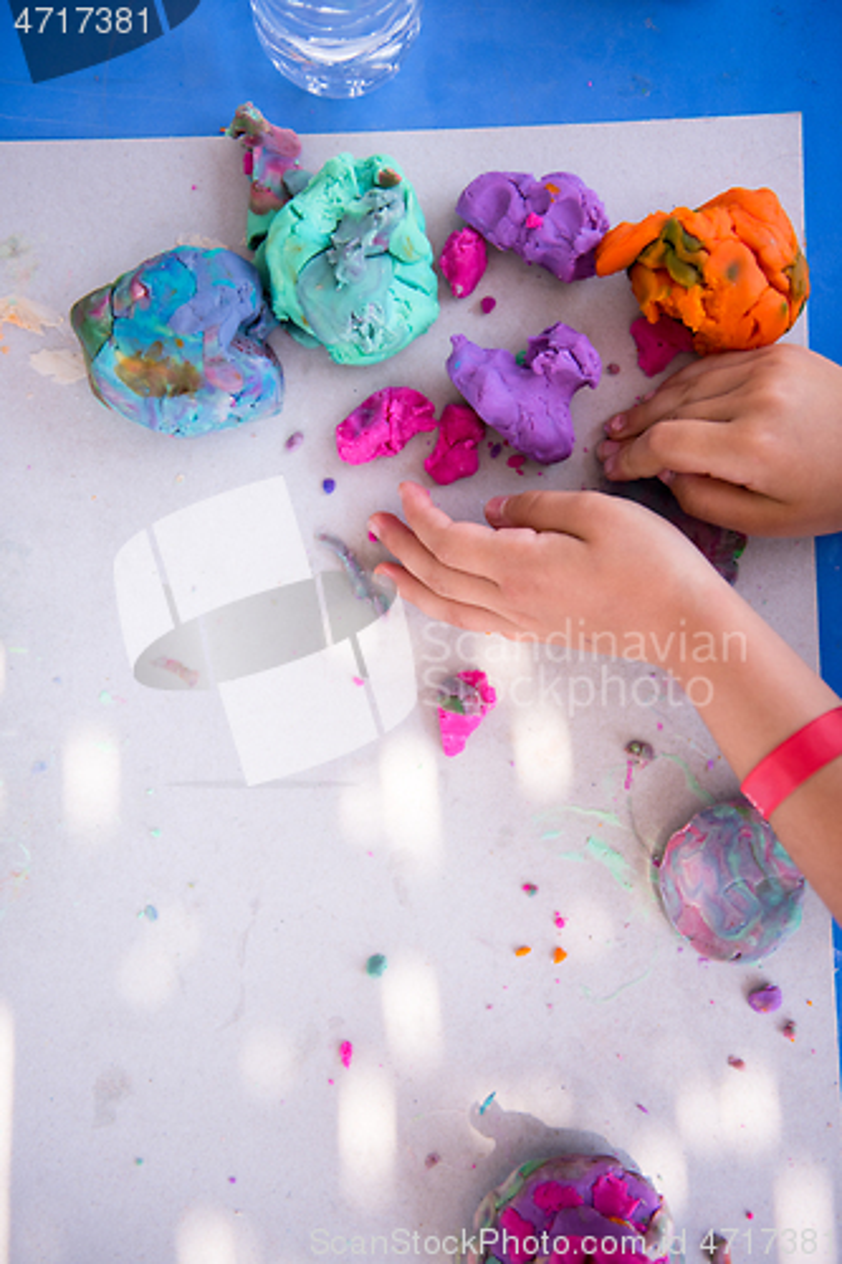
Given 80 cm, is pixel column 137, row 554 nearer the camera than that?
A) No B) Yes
B
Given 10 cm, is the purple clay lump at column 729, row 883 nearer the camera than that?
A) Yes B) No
B
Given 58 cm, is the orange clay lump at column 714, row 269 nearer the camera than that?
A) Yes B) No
A
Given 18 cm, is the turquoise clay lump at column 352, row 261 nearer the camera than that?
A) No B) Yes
A
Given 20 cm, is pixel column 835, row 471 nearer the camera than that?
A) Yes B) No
B
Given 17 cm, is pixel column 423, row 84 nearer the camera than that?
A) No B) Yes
A
